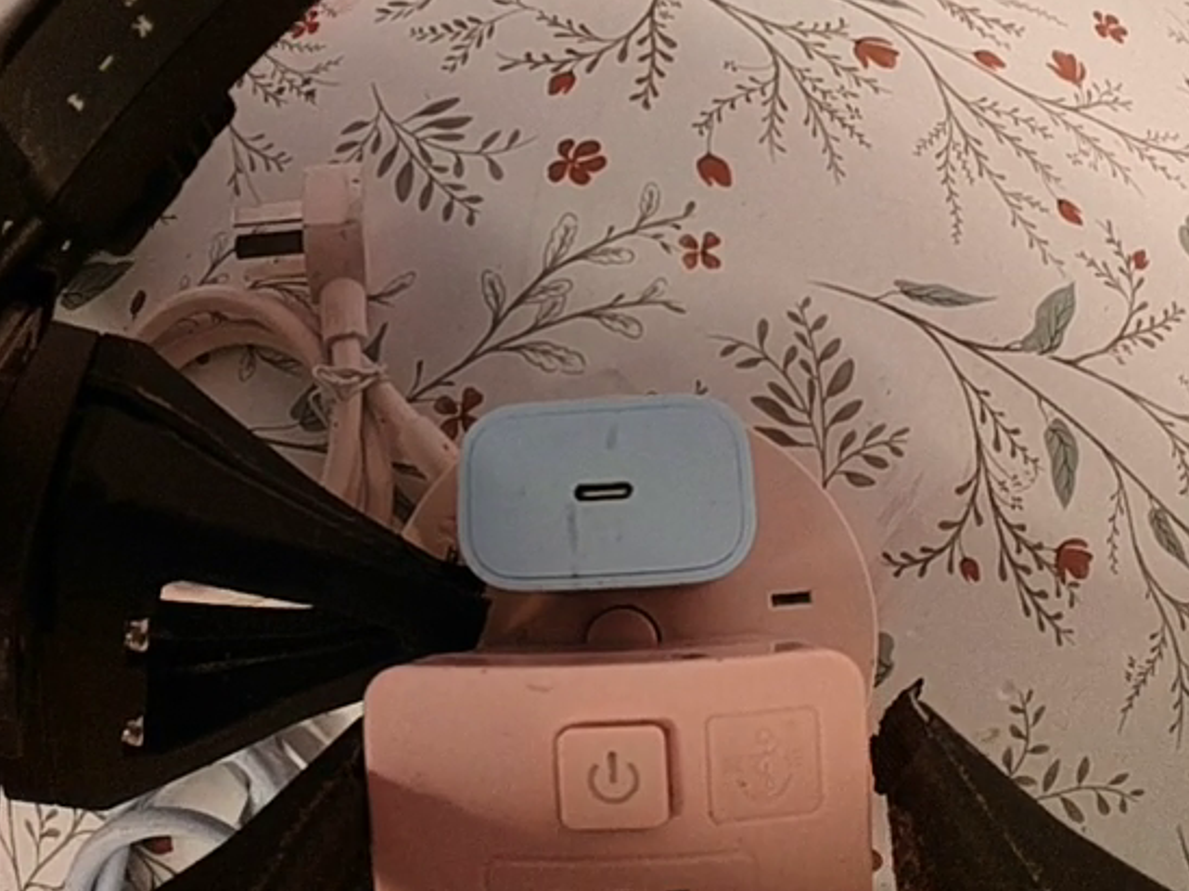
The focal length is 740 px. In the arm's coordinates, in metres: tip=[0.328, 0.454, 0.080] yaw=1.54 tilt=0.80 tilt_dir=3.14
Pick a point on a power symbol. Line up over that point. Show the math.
Power symbol: pixel (612, 779)
Going straight down, the gripper lands at: (642, 750)
Error right in the image ≈ -0.002 m
Error up in the image ≈ 0.000 m
Image right, in the arm's axes = (cos(yaw), sin(yaw)) = (cos(1.54), sin(1.54)) = (0.031, 1.000)
Image up, in the arm's axes = (-sin(yaw), cos(yaw)) = (-1.000, 0.031)
Move = error right * image right + error up * image up = -0.002 * (0.031, 1.000) + 0.000 * (-1.000, 0.031) = (0.000, -0.002) m
Target = tip + move = (0.328, 0.454) + (0.000, -0.002) = (0.328, 0.452) m
Length of the move = sqrt(0.000^2 + (-0.002)^2) = 0.002 m
Lined up before the move (within 0.02 m)? 0.002 < 0.02, so yes
